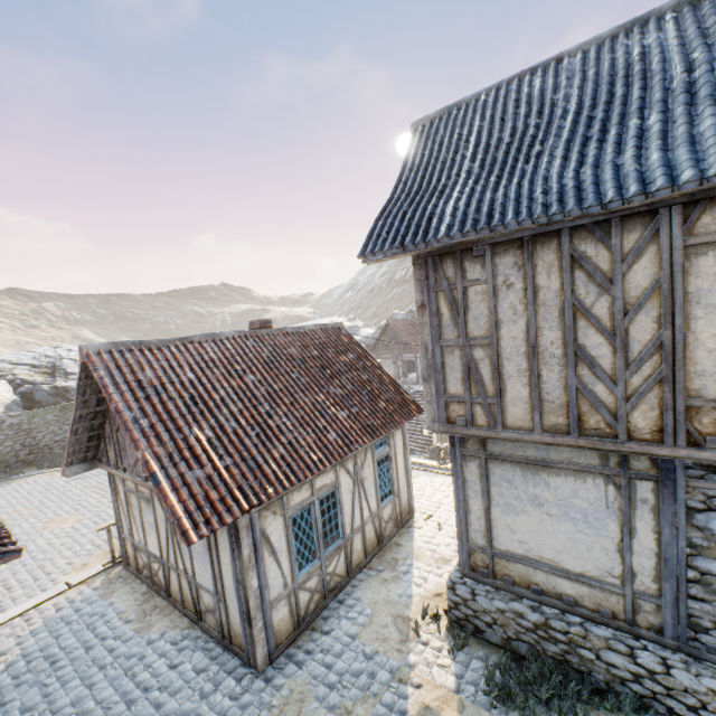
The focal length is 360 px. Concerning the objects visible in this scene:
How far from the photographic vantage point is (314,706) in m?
5.68

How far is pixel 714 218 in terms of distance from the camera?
379 cm

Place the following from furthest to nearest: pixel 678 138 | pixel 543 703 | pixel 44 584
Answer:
pixel 44 584 > pixel 543 703 > pixel 678 138

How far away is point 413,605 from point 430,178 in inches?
330

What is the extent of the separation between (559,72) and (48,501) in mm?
21129

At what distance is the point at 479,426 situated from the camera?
562cm

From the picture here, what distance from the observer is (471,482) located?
21.2 ft

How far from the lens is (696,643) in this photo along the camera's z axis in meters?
4.85

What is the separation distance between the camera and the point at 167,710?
19.2ft

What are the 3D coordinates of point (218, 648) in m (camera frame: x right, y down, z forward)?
(-2.69, 5.62, 6.93)

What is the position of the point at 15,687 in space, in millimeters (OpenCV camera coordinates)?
(-6267, 6022, 6543)

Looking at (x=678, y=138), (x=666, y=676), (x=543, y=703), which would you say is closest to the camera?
(x=678, y=138)

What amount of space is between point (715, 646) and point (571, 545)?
184 cm

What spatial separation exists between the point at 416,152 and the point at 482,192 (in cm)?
256

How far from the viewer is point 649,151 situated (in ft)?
13.4

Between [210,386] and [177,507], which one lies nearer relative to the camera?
[177,507]

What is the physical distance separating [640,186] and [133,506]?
37.0ft

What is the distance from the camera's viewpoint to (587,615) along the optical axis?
18.2 ft

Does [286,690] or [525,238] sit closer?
[525,238]

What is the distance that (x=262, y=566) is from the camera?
20.9 ft

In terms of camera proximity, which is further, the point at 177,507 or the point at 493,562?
the point at 493,562

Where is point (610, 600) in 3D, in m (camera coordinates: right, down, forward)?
(3.80, 3.65, 5.39)

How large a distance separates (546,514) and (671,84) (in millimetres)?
6181
